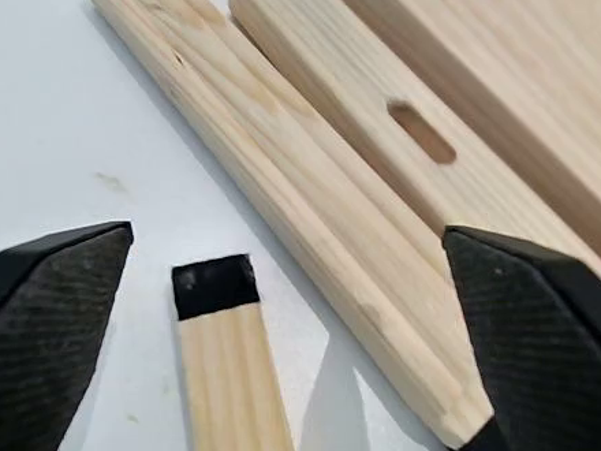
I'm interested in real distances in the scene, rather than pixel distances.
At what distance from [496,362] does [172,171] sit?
11.9 centimetres

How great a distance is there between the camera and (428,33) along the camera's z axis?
169 mm

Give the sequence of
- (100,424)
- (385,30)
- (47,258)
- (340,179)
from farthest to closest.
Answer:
(385,30) > (340,179) > (100,424) > (47,258)

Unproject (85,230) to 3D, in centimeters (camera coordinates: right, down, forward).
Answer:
(-4.6, 0.1, 8.7)

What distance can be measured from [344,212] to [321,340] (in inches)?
1.66

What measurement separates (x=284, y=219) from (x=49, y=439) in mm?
84

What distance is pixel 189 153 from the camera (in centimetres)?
15.5

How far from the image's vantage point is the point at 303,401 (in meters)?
0.123

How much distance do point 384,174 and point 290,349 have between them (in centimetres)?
7.0

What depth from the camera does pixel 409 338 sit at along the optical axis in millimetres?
120

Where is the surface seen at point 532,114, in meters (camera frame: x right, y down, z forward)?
(0.085, -0.041, 0.155)

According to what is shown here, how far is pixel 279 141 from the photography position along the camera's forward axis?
0.146m

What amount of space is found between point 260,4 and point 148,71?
0.056 metres

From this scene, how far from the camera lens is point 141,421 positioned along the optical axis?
4.48 inches

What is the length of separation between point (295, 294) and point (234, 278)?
2.2 cm

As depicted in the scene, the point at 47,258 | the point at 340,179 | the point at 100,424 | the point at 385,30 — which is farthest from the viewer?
the point at 385,30

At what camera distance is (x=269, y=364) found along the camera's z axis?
0.392ft

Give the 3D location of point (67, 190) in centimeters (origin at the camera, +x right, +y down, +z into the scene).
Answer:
(-8.1, -1.2, 14.2)

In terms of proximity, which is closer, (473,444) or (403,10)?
(473,444)

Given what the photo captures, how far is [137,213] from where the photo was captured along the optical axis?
0.141 metres

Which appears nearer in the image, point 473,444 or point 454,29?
point 473,444

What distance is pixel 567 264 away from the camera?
0.067 meters
